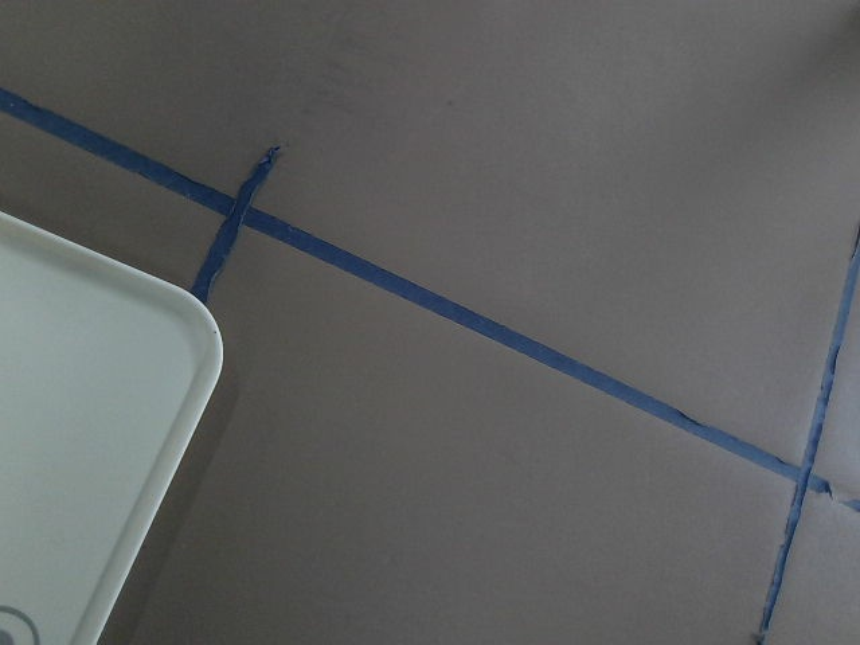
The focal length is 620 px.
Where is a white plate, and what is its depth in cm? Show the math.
Pixel: (112, 350)
Edges: (110, 260), (110, 608)
Size in pixels = 608 - 260 = 348 px
Actual size ≈ 15.7 cm
Distance from the camera = focal length × actual size / size in pixels = 620 × 15.7 / 348 = 28.0 cm
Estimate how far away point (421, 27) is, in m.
0.353
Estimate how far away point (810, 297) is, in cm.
43.7
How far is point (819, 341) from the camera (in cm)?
43.6
